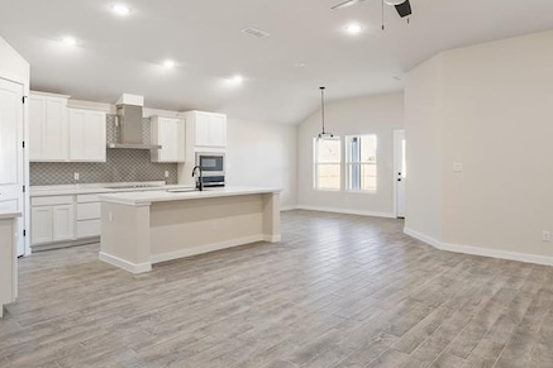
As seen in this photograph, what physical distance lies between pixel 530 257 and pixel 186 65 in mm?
5923

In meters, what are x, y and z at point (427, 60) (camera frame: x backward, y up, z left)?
(-5.64, 1.99, -2.42)

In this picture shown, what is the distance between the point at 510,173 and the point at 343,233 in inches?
121

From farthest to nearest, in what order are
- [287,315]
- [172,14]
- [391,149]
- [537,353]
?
[391,149]
[172,14]
[287,315]
[537,353]

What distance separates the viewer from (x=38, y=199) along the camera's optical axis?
5.83m

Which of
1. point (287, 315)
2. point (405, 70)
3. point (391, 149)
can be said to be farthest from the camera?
point (391, 149)

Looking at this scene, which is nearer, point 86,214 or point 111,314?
point 111,314

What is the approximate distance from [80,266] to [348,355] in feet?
12.5

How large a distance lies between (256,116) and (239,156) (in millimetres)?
1127

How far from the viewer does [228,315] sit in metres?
3.17

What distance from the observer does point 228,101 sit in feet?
27.8

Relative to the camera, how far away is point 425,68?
5710 millimetres

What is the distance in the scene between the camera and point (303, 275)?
4264mm

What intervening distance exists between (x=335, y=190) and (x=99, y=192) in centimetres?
590

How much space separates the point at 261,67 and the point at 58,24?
2.99 meters

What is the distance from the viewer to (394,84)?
7.62 m

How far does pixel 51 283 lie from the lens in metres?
4.14

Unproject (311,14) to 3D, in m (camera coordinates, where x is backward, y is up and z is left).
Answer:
(-4.02, 1.90, -0.41)

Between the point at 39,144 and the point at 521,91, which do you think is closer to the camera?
the point at 521,91

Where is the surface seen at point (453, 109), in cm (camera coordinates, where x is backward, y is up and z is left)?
(-522, 111, -264)

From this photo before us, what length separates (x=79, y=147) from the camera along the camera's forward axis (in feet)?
21.4

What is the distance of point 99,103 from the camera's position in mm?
7160

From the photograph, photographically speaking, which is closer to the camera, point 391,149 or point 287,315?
point 287,315
